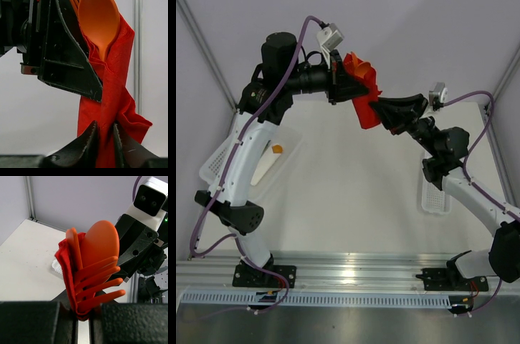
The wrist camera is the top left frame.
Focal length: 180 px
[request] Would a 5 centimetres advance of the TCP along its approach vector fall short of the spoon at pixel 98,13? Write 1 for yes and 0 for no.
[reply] 1
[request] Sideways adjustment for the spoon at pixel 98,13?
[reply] 0.3 centimetres left
